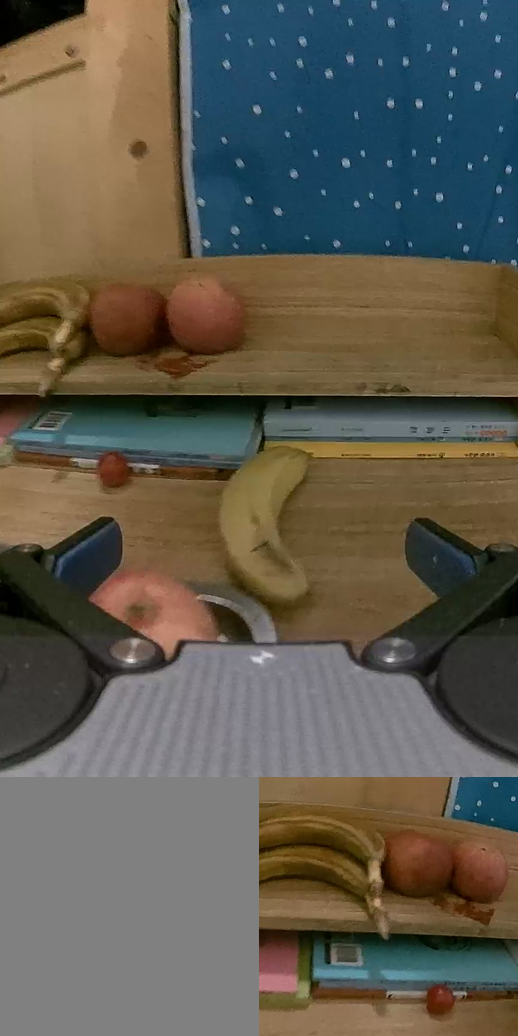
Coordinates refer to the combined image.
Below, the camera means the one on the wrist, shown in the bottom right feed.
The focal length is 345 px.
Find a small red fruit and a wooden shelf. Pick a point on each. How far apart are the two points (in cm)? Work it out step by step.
Small red fruit: at (439, 999), depth ~ 29.6 cm
Wooden shelf: at (319, 910), depth ~ 28.1 cm
Gap across the image ~ 12.6 cm
Depth gap = 29.6 - 28.1 = 1.5 cm
Total distance = sqrt(gap across the image**2 + depth gap**2) = sqrt(12.6**2 + 1.5**2) = 12.7 cm
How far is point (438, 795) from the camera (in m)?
0.346
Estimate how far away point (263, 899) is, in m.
0.278
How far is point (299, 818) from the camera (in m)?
0.288
